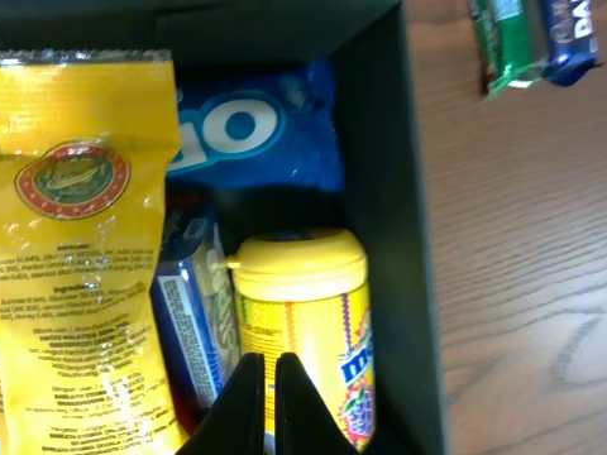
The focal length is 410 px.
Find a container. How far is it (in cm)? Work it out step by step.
Position in the image: (299, 269)
Opposite edges: (241, 346), (370, 336)
Size in the image = sqrt((370 - 241)^2 + (346 - 336)^2) = 129 px
Actual size ≈ 5.2 cm
Distance = focal length * actual size / size in the image = 410 * 5.2 / 129 = 16.5 cm
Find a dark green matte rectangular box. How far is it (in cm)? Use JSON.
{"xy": [229, 36], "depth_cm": 13.5}
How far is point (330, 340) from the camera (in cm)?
15.8
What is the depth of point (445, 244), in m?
0.23
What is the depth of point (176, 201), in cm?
16.4
